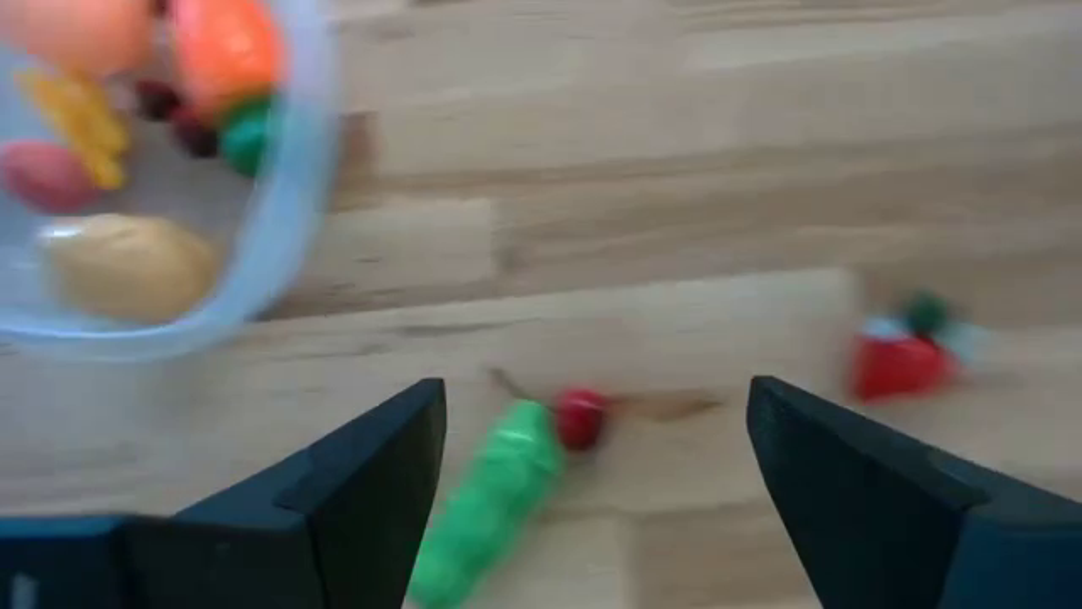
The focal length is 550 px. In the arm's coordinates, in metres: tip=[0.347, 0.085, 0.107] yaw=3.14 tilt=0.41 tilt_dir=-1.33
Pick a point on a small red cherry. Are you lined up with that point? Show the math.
Small red cherry: pixel (579, 416)
Spot straight below the gripper: (599, 362)
Gap right in the image: about -0.007 m
Gap up in the image: about -0.020 m
Image right, in the arm's axes = (cos(yaw), sin(yaw)) = (cos(3.14), sin(3.14)) = (-1.000, 0.002)
Image up, in the arm's axes = (-sin(yaw), cos(yaw)) = (-0.002, -1.000)
Move = gap right * image right + gap up * image up = -0.007 * (-1.000, 0.002) + (-0.020) * (-0.002, -1.000) = (0.007, 0.020) m
Target = tip + move = (0.347, 0.085) + (0.007, 0.020) = (0.354, 0.105) m
Distance to move = sqrt(0.007^2 + 0.020^2) = 0.021 m
Lined up (within 0.02 m)? 0.021 >= 0.02, so no
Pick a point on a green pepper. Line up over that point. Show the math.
Green pepper: pixel (492, 501)
Spot straight below the gripper: (599, 362)
Gap right in the image: about -0.038 m
Gap up in the image: about -0.048 m
Image right, in the arm's axes = (cos(yaw), sin(yaw)) = (cos(3.14), sin(3.14)) = (-1.000, 0.002)
Image up, in the arm's axes = (-sin(yaw), cos(yaw)) = (-0.002, -1.000)
Move = gap right * image right + gap up * image up = -0.038 * (-1.000, 0.002) + (-0.048) * (-0.002, -1.000) = (0.038, 0.048) m
Target = tip + move = (0.347, 0.085) + (0.038, 0.048) = (0.385, 0.133) m
Distance to move = sqrt(0.038^2 + 0.048^2) = 0.061 m
Lined up before the move (within 0.02 m)? 0.061 >= 0.02, so no
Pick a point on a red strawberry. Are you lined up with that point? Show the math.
Red strawberry: pixel (895, 359)
Spot straight below the gripper: (599, 362)
Gap right in the image: about 0.105 m
Gap up in the image: about 0.003 m
Image right, in the arm's axes = (cos(yaw), sin(yaw)) = (cos(3.14), sin(3.14)) = (-1.000, 0.002)
Image up, in the arm's axes = (-sin(yaw), cos(yaw)) = (-0.002, -1.000)
Move = gap right * image right + gap up * image up = 0.105 * (-1.000, 0.002) + 0.003 * (-0.002, -1.000) = (-0.105, -0.003) m
Target = tip + move = (0.347, 0.085) + (-0.105, -0.003) = (0.242, 0.082) m
Distance to move = sqrt((-0.105)^2 + (-0.003)^2) = 0.105 m
Lined up (within 0.02 m)? 0.105 >= 0.02, so no
